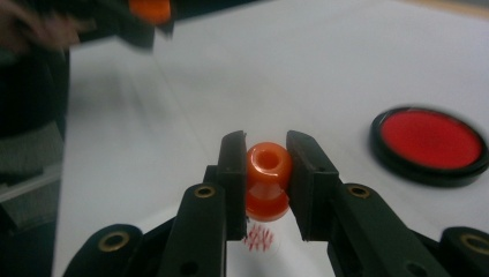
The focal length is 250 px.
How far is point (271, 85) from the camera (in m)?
0.256
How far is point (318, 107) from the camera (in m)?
0.222
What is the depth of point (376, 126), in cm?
17.8
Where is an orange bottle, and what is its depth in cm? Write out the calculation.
Pixel: (269, 163)
Edges: (267, 221), (269, 142)
Size in pixels = √((269 − 267)² + (221 − 142)²) = 79 px
Actual size ≈ 3.0 cm
Depth = focal length × actual size / size in pixels = 250 × 3.0 / 79 = 9.5 cm
